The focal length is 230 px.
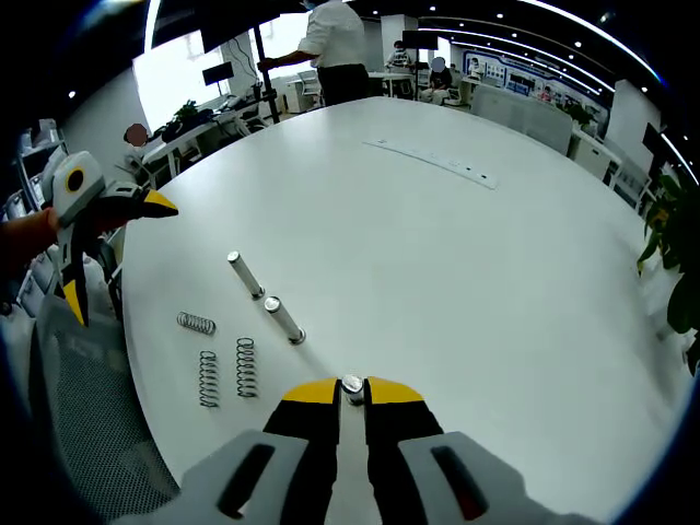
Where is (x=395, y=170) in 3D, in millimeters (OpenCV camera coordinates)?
(71, -173, 366)

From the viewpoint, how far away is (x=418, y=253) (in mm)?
244

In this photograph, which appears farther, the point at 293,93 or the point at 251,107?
the point at 293,93

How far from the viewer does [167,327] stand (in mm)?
203

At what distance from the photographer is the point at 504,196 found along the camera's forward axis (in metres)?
0.31

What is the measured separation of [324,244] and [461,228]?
0.560 ft

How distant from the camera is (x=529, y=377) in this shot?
0.14 meters

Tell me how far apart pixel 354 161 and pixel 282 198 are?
158 mm

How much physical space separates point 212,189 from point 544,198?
66.2 centimetres

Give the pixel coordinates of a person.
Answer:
(341,49)

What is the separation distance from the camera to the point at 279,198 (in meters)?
0.34

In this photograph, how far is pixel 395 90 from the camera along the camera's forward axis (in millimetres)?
2964

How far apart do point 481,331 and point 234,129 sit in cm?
260.2

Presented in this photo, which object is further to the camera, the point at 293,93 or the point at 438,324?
the point at 293,93

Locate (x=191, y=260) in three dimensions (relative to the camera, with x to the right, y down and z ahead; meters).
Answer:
(-0.230, -0.014, 0.268)

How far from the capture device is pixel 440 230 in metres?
0.26

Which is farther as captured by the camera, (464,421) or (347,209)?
(347,209)

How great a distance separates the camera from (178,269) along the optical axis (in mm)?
260
